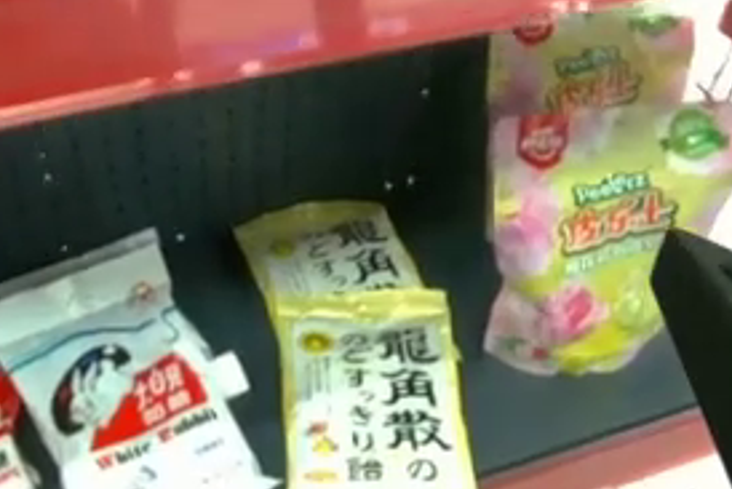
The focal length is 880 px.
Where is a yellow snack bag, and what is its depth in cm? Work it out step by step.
Location: (375, 428)
Edges: (285, 407), (458, 400)
Apparent size = √((458 - 285)² + (407 - 400)²) = 173 px
True size ≈ 12.1 cm
Distance = focal length × true size / apparent size = 880 × 12.1 / 173 = 61.5 cm
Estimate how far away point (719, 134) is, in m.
0.57
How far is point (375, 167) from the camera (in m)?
0.76
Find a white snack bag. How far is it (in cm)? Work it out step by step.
Location: (94, 346)
Edges: (50, 447), (212, 366)
Apparent size = √((212 - 50)² + (447 - 366)²) = 181 px
True size ≈ 12.1 cm
Distance = focal length × true size / apparent size = 880 × 12.1 / 181 = 58.8 cm
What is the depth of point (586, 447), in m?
0.62
